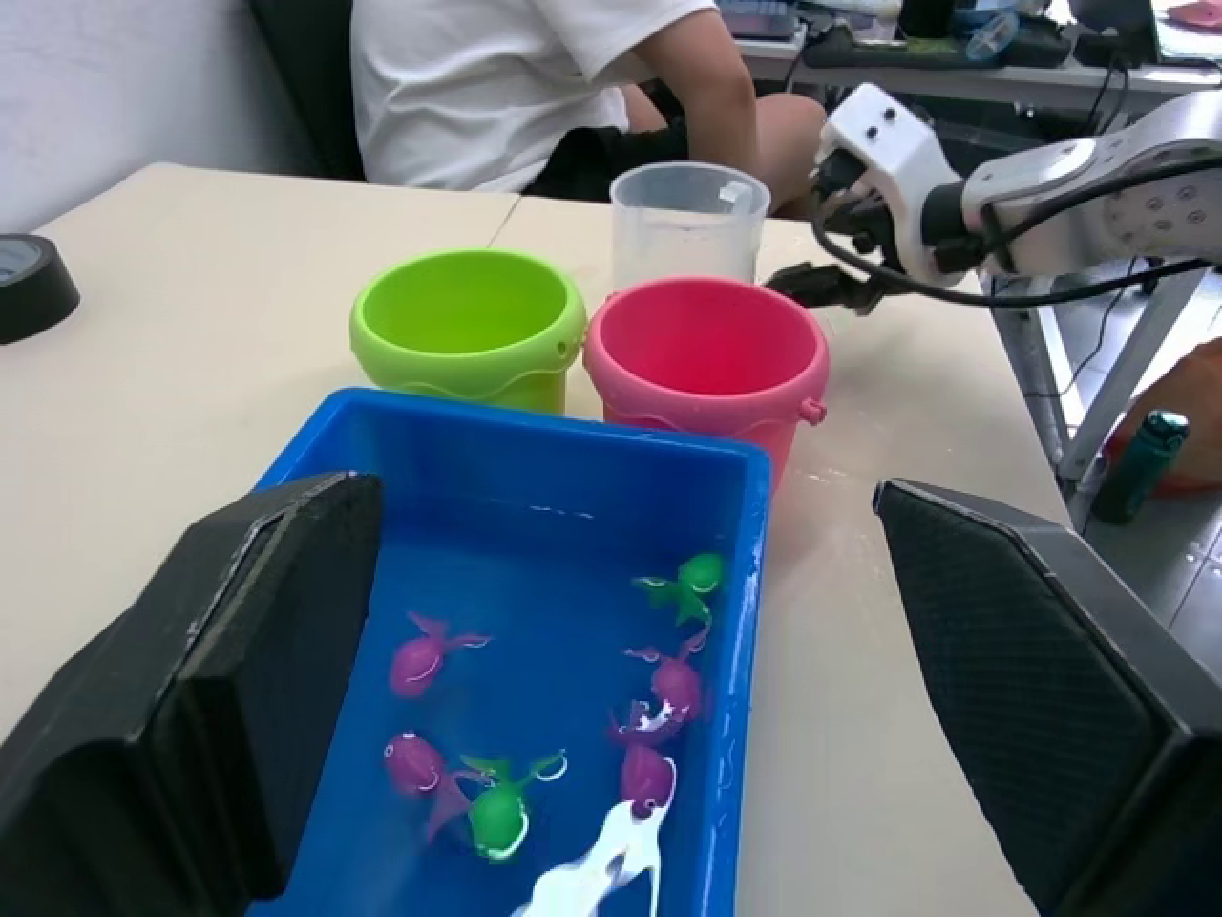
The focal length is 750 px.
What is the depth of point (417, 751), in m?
0.269
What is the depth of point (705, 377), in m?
0.426
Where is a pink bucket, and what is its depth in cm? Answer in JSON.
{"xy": [694, 354], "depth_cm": 42.1}
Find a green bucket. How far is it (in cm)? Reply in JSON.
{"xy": [482, 325], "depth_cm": 44.9}
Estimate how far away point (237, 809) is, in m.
0.061
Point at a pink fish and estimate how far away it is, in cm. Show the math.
Position in the image: (413, 763)
Endpoints: (389, 743), (461, 814)
Apparent span = √((461 - 389)² + (814 - 743)²) = 101 px
Real span ≈ 3.6 cm
Depth = focal length × real span / apparent span = 750 × 3.6 / 101 = 26.7 cm
